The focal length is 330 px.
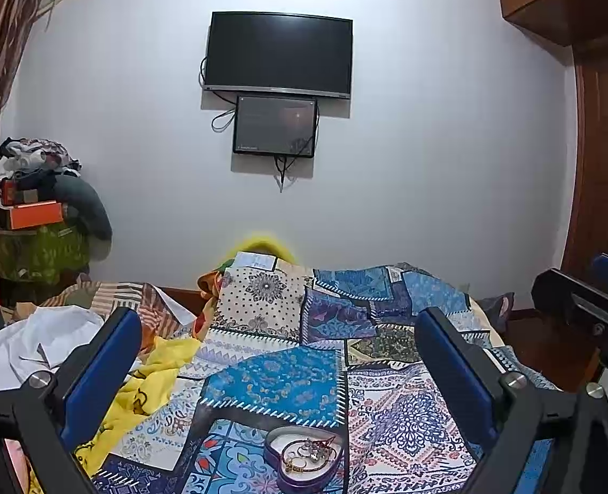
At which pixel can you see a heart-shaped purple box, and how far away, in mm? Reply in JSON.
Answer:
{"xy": [304, 463], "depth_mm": 336}

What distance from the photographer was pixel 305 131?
1501 millimetres

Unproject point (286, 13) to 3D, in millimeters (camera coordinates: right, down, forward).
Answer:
(-67, -1172, 1350)

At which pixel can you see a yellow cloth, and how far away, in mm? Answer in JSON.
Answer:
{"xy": [149, 386], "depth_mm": 512}

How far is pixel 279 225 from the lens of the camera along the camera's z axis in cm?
169.1

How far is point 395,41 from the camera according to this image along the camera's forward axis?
4.834 ft

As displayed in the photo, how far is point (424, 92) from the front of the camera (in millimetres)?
1558

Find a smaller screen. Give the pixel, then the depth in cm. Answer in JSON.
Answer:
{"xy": [274, 124], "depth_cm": 148.2}

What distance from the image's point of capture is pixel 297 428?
1.276ft

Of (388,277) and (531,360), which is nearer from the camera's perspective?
(388,277)

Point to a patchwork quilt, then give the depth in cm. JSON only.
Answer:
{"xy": [277, 386], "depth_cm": 50.4}

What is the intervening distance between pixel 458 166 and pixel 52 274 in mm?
2186

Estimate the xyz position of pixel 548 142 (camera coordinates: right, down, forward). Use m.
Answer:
(1.682, -0.650, 1.684)

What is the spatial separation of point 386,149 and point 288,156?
520 millimetres

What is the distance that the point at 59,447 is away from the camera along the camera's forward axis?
4.5 centimetres

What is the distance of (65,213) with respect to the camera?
50.59 inches

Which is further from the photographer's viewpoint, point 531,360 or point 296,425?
point 531,360

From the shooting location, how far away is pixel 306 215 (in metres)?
1.69

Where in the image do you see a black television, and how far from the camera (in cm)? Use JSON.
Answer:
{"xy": [278, 54], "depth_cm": 139.6}

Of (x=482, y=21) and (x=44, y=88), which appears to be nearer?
(x=44, y=88)

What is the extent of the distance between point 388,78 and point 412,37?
1.032 ft

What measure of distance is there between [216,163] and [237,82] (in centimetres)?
42.3
